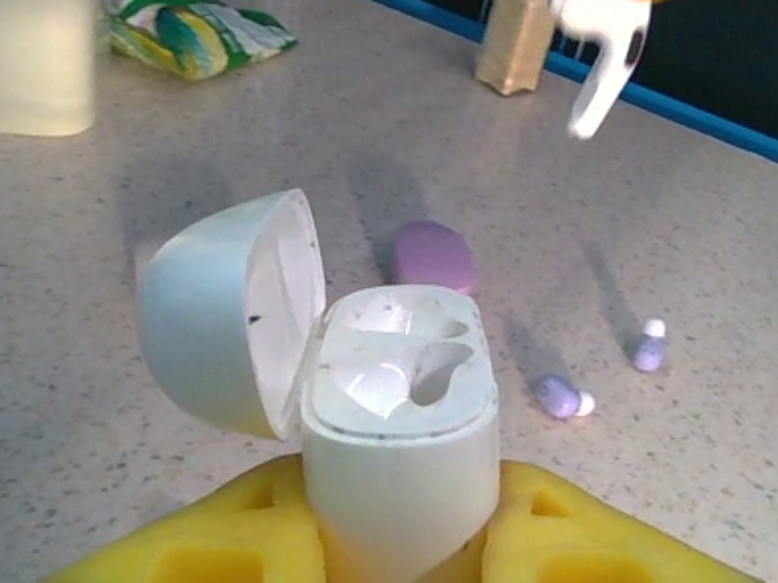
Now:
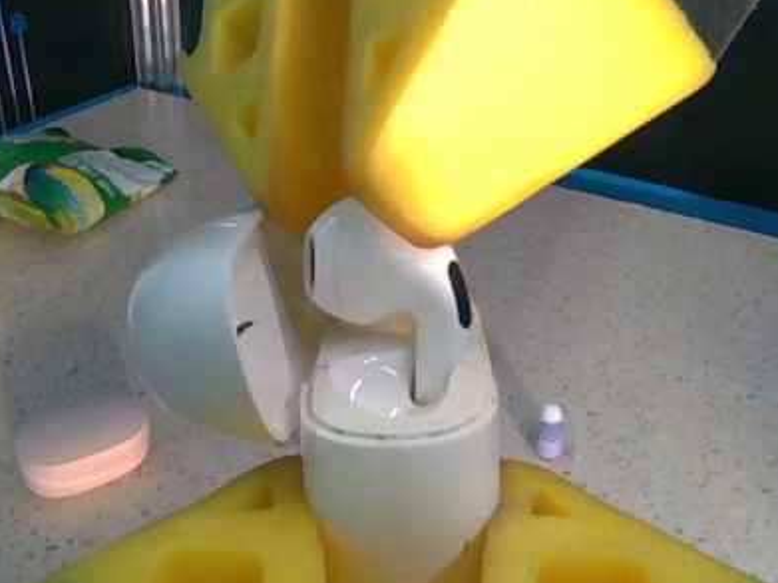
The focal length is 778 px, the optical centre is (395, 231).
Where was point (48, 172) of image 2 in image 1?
[179, 16]
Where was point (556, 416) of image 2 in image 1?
[659, 331]
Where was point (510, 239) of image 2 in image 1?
[622, 163]
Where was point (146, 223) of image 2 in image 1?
[263, 85]
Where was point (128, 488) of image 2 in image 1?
hidden
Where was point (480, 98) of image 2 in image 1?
moved
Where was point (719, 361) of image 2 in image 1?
out of view
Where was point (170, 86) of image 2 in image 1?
out of view
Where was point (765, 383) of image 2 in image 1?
out of view
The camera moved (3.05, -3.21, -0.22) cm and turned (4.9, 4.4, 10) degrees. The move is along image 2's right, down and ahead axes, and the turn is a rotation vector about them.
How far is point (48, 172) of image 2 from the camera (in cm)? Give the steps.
Match in image 1: (179, 16)
Lens distortion: small
Without the rotation = (179, 16) rotated by (-4.9, -4.4, -10) degrees = (89, 127)
Parallax in y = 127 - 172 = -45 px
Pixels from centre = 127 - 231 = -104 px
Depth = (focal length × move down - pixels from centre × move ahead) / parallax = (778 × (-3.21) - (-104) × (-0.22)) / (-45) = (-2497.38 - 22.88) / (-45) = -2520.26 / (-45) = 56.0 cm
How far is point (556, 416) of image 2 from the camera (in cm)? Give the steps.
Match in image 1: (659, 331)
Lens distortion: small
Without the rotation = (659, 331) rotated by (-4.9, -4.4, -10) degrees = (616, 354)
Parallax in y = 354 - 416 = -62 px
Pixels from centre = 354 - 231 = 123 px
Depth = (focal length × move down - pixels from centre × move ahead) / parallax = (778 × (-3.21) - 123 × (-0.22)) / (-62) = (-2497.38 - (-27.06)) / (-62) = -2470.32 / (-62) = 39.8 cm
